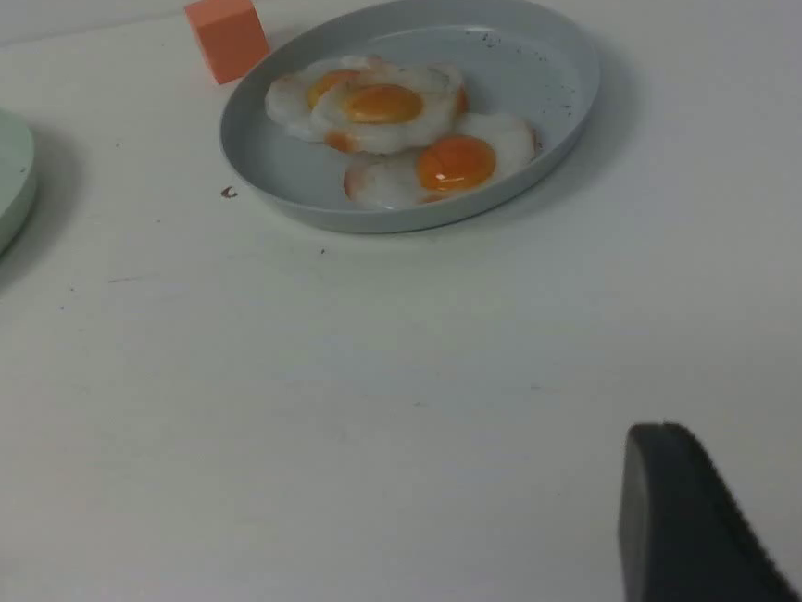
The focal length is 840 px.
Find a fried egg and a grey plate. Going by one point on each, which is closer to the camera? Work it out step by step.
Fried egg: pixel (485, 151), depth: about 37.9 cm
Grey plate: pixel (519, 47), depth: about 45.0 cm
Depths: 37.9 < 45.0
Answer: fried egg
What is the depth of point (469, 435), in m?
0.285
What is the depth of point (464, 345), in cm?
31.4
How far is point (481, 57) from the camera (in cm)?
44.8
